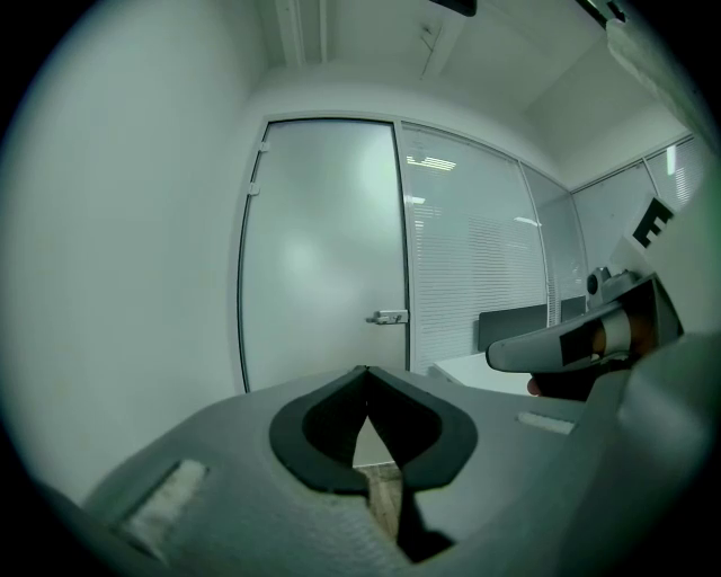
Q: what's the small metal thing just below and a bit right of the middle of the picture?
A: it's a door handle.
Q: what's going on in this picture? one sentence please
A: a fisheye view from a grey gripper with black jaws, looking at a frosted glass door and glass partitions in a white room, with another grey device on the right.
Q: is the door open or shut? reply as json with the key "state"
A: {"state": "shut"}
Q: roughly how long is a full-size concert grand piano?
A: about 2.7 m
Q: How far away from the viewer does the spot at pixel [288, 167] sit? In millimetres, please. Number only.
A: 799
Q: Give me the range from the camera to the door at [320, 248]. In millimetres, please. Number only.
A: 790
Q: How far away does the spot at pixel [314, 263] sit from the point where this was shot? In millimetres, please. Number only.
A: 782
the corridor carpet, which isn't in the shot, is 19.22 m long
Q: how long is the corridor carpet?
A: 19.22 m
